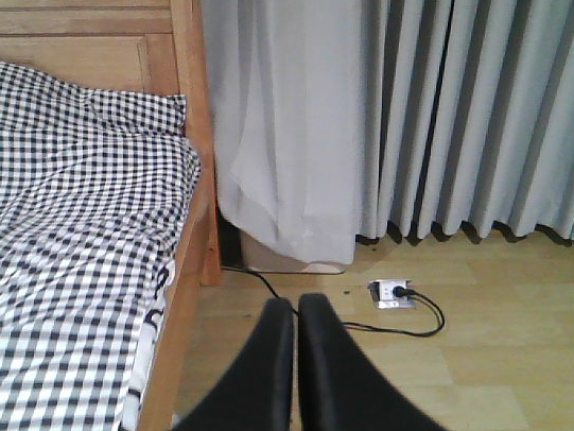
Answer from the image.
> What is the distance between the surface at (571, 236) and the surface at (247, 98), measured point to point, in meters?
About 1.188m.
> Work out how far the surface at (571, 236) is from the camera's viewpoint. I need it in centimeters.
Its depth is about 178.2cm.
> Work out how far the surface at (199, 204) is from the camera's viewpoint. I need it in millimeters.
It's about 1258mm away.
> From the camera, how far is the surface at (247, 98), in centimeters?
Roughly 142.6cm.
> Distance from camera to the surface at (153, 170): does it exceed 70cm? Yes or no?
yes
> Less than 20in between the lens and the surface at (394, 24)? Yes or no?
no
